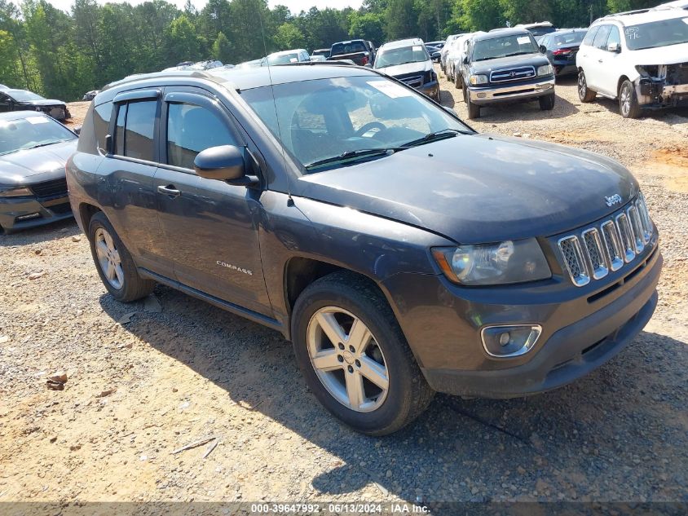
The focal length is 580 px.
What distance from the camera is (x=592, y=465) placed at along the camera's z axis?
2.76 meters

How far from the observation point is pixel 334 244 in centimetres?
287

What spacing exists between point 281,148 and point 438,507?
2.05 m

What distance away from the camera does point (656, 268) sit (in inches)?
123

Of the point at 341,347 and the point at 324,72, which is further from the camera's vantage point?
the point at 324,72

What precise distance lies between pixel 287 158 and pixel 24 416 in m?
2.49

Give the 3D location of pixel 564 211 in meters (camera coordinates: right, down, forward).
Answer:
(1.01, -0.21, 2.68)

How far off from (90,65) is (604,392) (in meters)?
84.9

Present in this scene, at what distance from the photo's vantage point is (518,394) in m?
2.60

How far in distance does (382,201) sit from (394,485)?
1.37 m

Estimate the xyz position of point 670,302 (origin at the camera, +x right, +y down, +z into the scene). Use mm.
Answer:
(2345, 322, 4198)

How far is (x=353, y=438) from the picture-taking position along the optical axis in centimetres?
320

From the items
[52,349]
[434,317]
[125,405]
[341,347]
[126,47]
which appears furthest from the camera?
[126,47]

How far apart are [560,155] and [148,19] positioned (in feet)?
209

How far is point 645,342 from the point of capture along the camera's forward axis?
3.70 m

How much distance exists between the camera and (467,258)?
254cm

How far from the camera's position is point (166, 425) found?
3.57 m

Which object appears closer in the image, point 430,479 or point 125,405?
point 430,479

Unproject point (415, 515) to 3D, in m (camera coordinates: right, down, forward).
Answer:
(0.32, 1.16, 2.63)

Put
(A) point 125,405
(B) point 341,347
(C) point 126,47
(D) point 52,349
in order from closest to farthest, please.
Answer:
(B) point 341,347 → (A) point 125,405 → (D) point 52,349 → (C) point 126,47

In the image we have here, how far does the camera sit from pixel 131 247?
473 cm

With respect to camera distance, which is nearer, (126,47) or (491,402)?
(491,402)

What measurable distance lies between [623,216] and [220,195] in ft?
7.36
